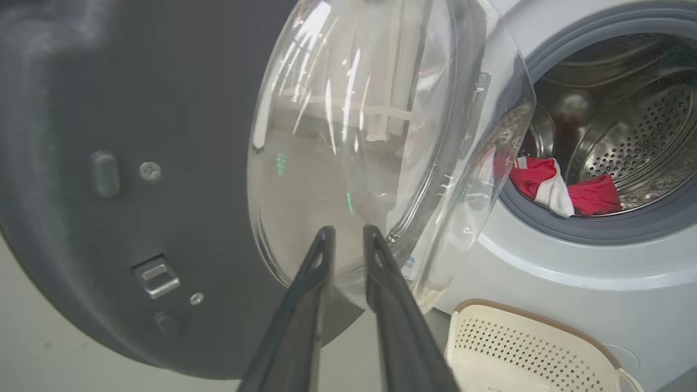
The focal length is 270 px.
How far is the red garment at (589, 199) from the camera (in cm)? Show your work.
Real span ≈ 7.3 cm
Edge pixels: (574, 205), (617, 191)
Span in the image = sqrt((617 - 574)^2 + (205 - 191)^2) = 45 px
Depth = focal length * real span / span in the image = 270 * 7.3 / 45 = 43.8 cm
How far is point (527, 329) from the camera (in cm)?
49.4
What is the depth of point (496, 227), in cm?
48.0
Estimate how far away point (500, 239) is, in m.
0.485
